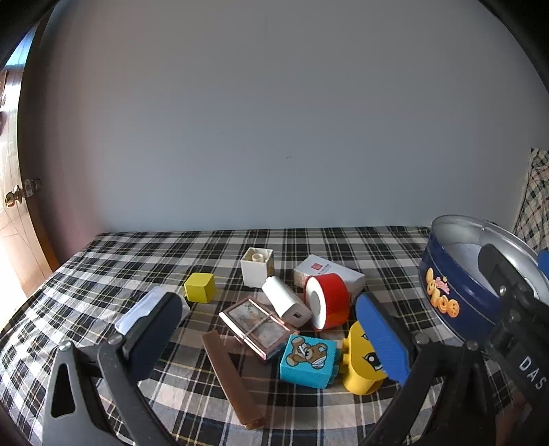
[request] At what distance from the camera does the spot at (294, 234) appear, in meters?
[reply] approximately 0.379 m
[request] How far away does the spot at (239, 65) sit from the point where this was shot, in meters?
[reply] approximately 0.278 m
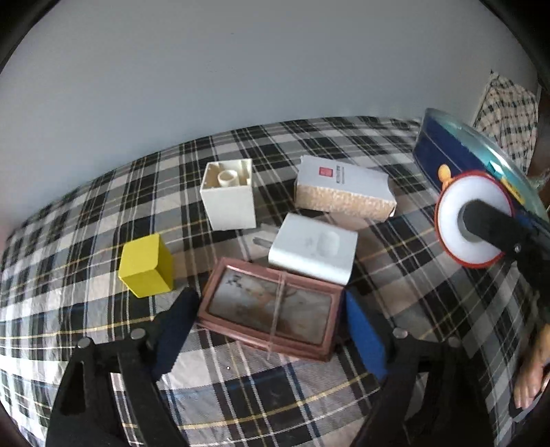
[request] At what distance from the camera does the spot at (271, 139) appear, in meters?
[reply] approximately 0.235 m
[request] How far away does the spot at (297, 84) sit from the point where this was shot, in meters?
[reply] approximately 0.233 m
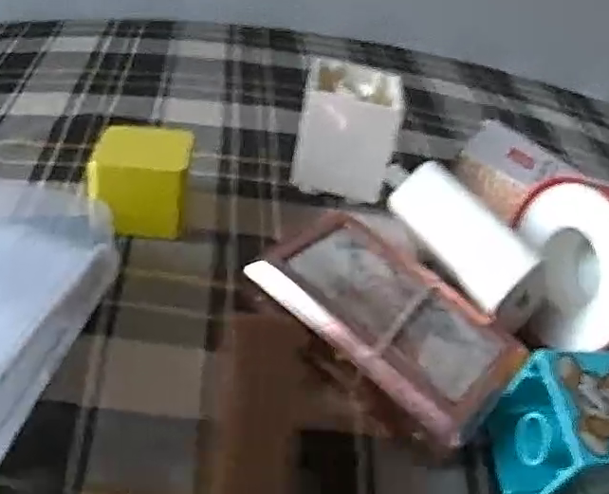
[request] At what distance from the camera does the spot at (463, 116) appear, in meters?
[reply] approximately 0.293 m
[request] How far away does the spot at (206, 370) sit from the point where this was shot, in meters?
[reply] approximately 0.145 m
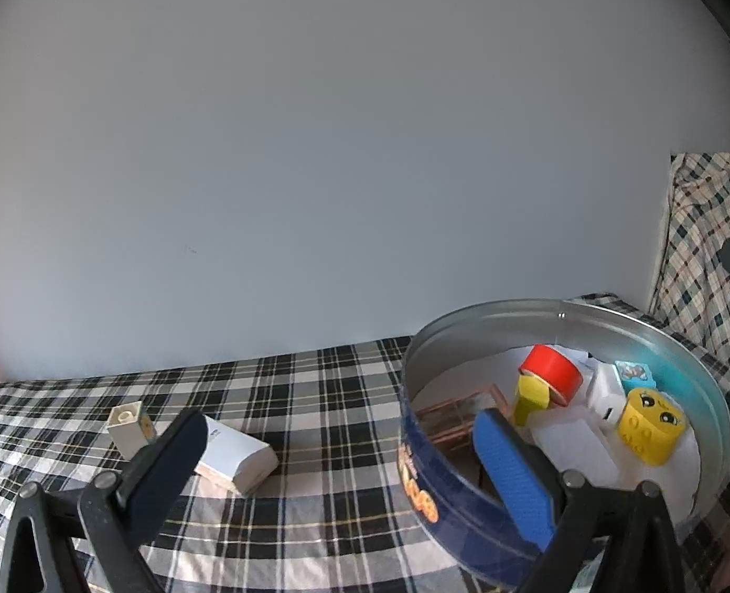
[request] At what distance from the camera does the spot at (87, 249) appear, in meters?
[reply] approximately 0.286 m
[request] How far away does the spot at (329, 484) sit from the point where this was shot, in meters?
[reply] approximately 0.188 m
